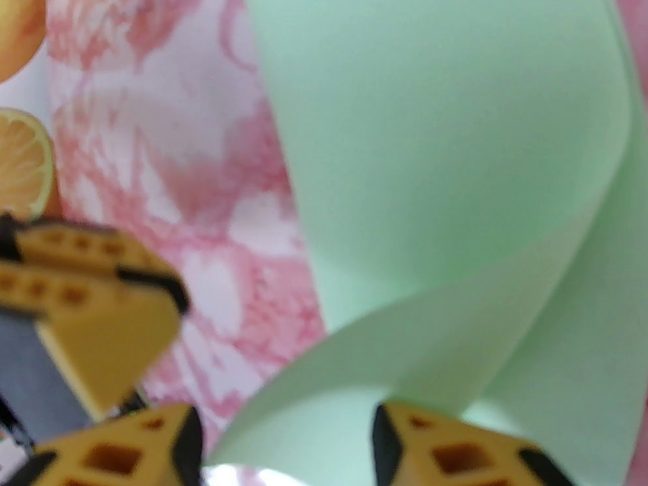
From the end effector fingertips to the green paper @ (451, 77) it is 8.4 cm.
